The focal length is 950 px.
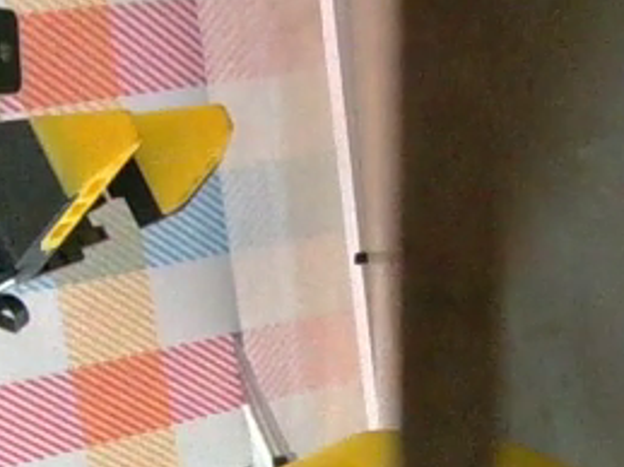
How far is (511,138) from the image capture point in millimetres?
250

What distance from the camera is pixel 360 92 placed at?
0.386 m

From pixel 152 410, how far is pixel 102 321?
11.3 cm

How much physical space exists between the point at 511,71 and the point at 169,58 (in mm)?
708

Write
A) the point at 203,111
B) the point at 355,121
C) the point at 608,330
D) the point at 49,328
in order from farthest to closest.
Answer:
the point at 49,328
the point at 203,111
the point at 355,121
the point at 608,330

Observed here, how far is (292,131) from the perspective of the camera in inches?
20.95

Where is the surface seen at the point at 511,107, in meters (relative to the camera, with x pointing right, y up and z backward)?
(0.053, 0.034, -0.246)

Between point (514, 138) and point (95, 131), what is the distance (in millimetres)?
199

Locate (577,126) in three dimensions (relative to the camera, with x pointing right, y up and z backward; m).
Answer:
(0.063, 0.025, -0.219)

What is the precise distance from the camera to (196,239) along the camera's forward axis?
97.5cm

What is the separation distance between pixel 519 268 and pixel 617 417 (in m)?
0.052

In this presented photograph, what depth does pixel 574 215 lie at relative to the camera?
228mm

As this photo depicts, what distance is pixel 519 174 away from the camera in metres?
0.251

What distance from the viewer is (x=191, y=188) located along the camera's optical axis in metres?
0.497

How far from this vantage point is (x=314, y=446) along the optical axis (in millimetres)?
658

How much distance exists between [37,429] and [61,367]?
68 millimetres

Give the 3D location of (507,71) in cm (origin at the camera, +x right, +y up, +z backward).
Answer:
(5.2, 4.3, -24.4)

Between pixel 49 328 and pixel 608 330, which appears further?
pixel 49 328

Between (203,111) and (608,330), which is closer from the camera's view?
(608,330)

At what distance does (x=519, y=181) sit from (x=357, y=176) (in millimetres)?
170

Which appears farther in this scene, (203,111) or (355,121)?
(203,111)

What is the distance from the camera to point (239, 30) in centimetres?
64.0

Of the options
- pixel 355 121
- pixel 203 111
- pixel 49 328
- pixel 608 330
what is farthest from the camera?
pixel 49 328
